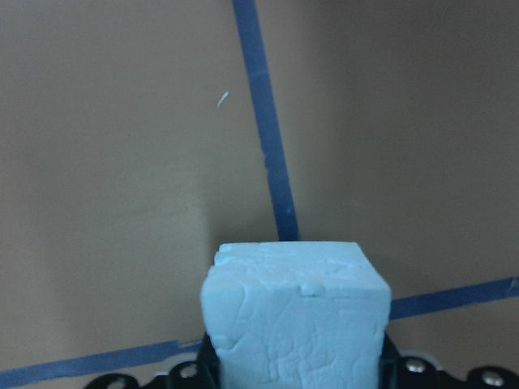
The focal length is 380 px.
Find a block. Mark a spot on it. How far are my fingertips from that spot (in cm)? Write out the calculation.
Where the fingertips would meet: pixel (290, 330), depth ≈ 16.0 cm
Block: pixel (296, 311), depth ≈ 11.9 cm
Forward = object depth − fingertip depth = 11.9 − 16.0 = -4.1 cm
Right of the fingertips ≈ -0.1 cm
Down from the fingertips ≈ -2.1 cm
Total distance = √(forward² + right² + down²) = √((-4.1)² + (-0.1)² + (-2.1)²) = 4.6 cm
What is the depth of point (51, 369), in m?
0.192
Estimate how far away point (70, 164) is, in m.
0.178
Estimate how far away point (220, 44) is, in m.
0.169
